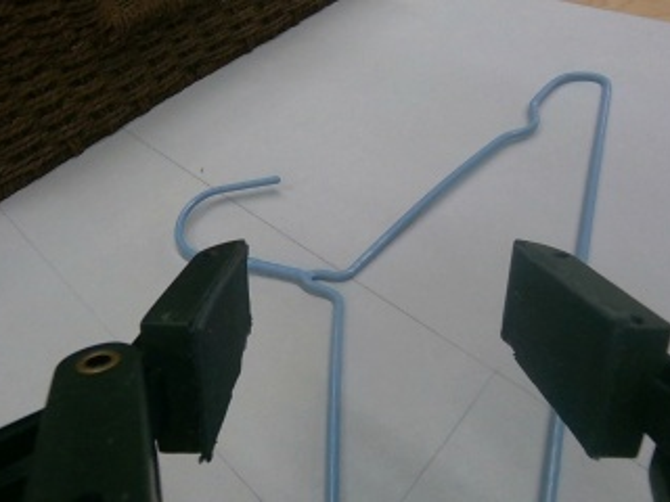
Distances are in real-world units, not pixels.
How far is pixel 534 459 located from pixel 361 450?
0.06 m

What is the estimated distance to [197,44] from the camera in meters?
0.33

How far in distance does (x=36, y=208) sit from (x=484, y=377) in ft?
0.88

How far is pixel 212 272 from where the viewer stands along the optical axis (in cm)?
8.8

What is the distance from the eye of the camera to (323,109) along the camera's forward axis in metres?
0.30

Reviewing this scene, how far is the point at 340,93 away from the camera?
31.0cm

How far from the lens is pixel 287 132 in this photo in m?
0.29

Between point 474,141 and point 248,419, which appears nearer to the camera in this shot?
point 248,419

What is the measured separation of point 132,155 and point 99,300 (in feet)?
0.37

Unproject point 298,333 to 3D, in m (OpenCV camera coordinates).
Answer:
(-0.016, 0.036, 0.198)

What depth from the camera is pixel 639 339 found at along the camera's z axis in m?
0.07

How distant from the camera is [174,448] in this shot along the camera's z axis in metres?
0.07

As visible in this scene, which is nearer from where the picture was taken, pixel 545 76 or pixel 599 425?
pixel 599 425

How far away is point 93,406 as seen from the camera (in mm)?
59

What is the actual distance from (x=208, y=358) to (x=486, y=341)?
13.8 centimetres

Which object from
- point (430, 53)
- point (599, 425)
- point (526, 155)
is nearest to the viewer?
point (599, 425)

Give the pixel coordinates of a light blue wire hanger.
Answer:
(426, 203)

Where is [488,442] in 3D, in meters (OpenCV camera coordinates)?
(0.054, 0.068, 0.160)
